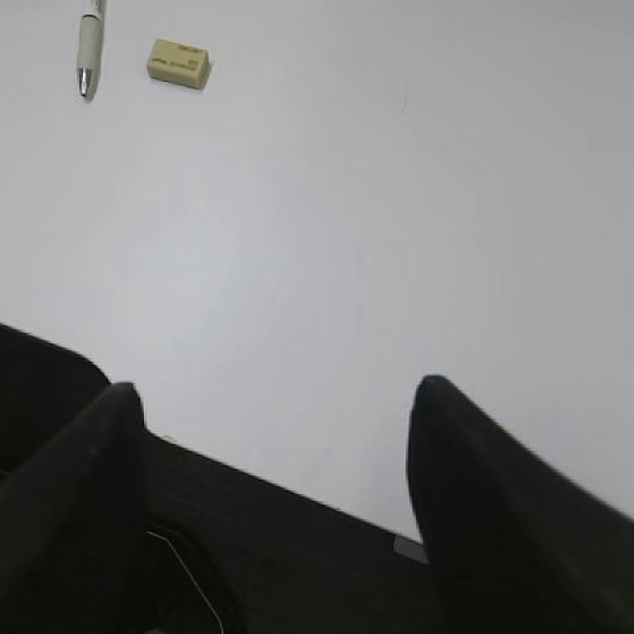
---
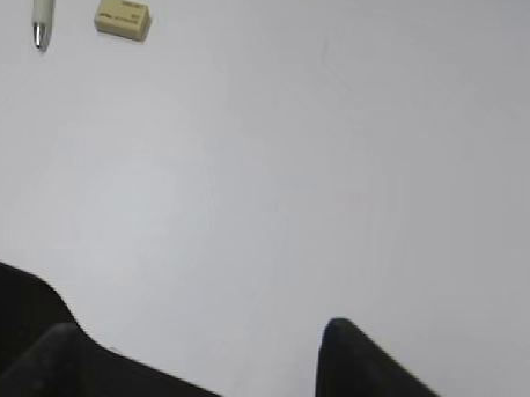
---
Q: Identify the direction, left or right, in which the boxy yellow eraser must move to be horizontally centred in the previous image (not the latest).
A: right
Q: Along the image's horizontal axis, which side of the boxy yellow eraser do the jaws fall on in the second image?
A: right
